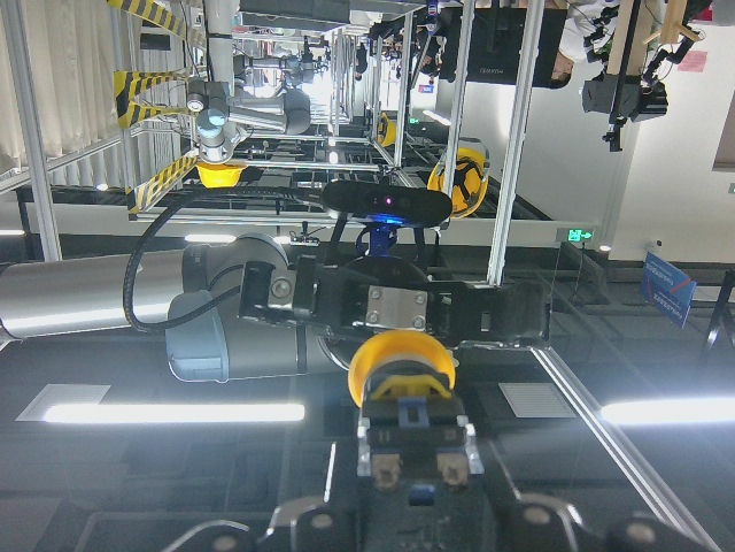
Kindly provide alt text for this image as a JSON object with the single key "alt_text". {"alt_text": "Inverted view of a robotics workspace with grey robotic arms, metal framing, striped yellow and black panels and bright ceiling lights."}
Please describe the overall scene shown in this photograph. The photograph shows an indoor robotics workspace with grey robotic arms, metal framing and a dark ceiling fitted with bright strip lights. A black mount with a camera-like device and a yellow ring occupies the centre. Panels with yellow and black stripes and pale curtains appear on the left, and the scene seems to be viewed upside down.
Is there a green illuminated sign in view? Yes, there is.
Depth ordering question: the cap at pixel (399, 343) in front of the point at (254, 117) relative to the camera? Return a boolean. true
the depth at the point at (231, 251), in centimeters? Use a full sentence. The point at (231, 251) sits 50.1 centimeters from the camera.
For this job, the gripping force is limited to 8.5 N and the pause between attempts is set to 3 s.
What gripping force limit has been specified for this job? 8.5 N
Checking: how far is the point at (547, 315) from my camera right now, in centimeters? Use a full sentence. The point at (547, 315) sits 21.8 centimeters from the camera.
